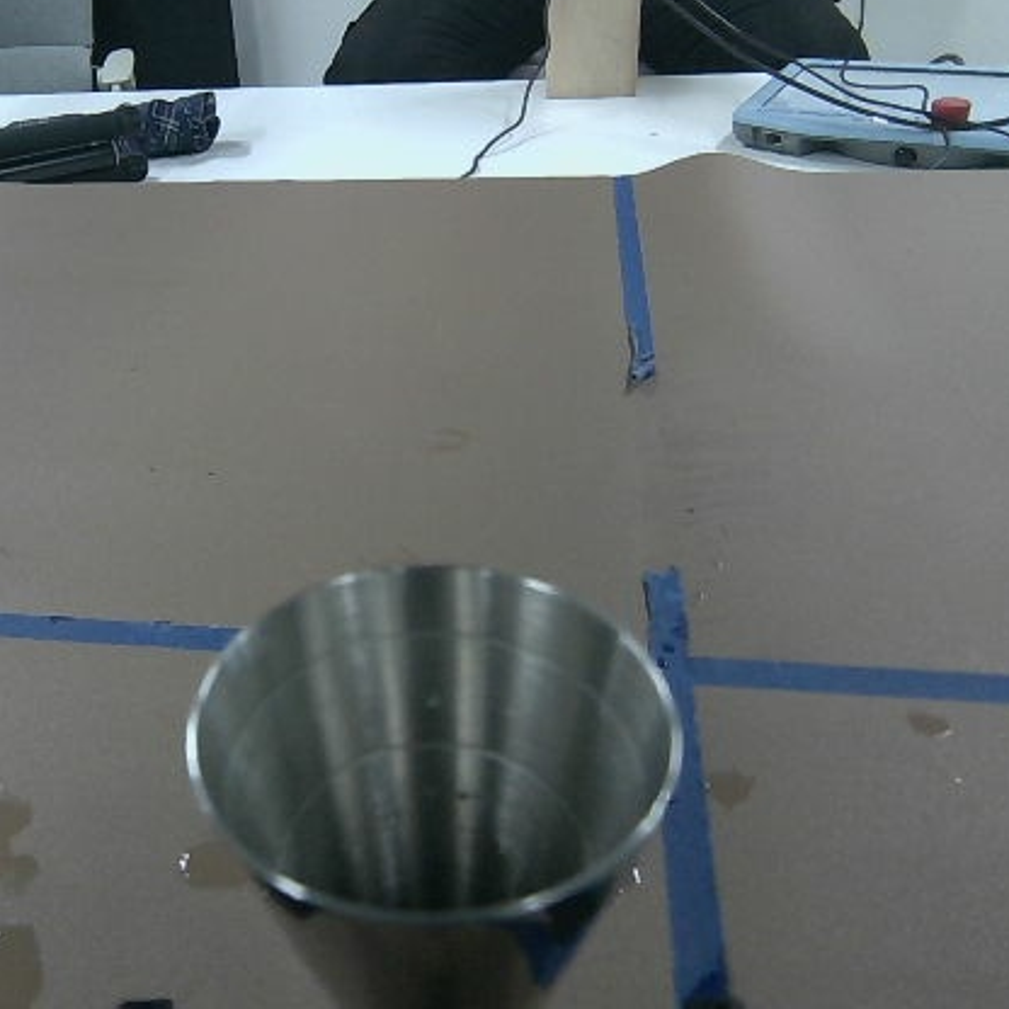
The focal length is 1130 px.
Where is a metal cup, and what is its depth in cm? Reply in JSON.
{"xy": [432, 753], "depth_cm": 14.0}
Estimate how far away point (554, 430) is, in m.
0.39
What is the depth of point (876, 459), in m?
0.36
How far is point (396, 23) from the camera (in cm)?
139.1
